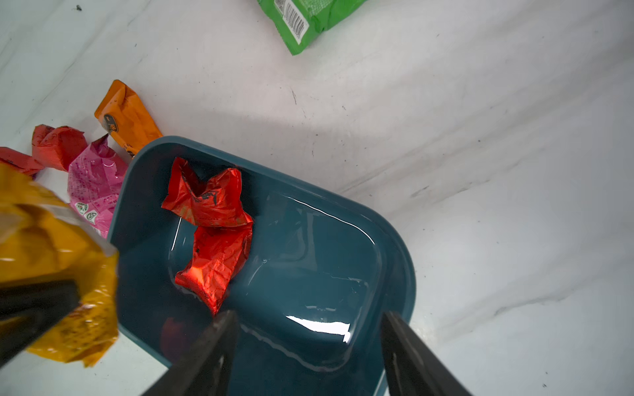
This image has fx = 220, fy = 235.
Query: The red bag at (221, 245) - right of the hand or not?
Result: no
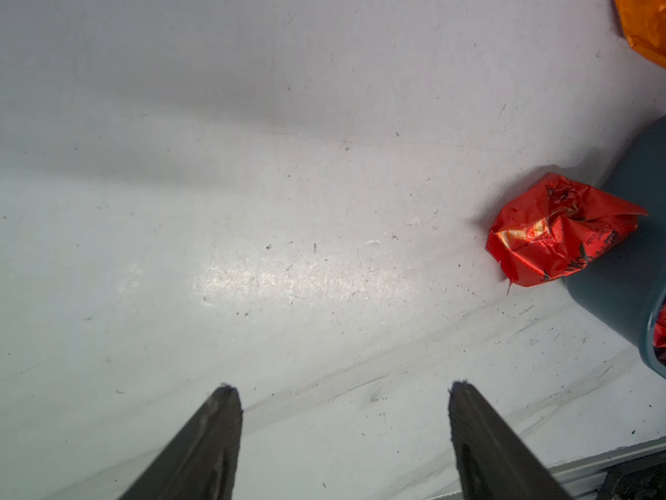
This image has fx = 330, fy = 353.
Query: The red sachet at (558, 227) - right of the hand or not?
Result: yes
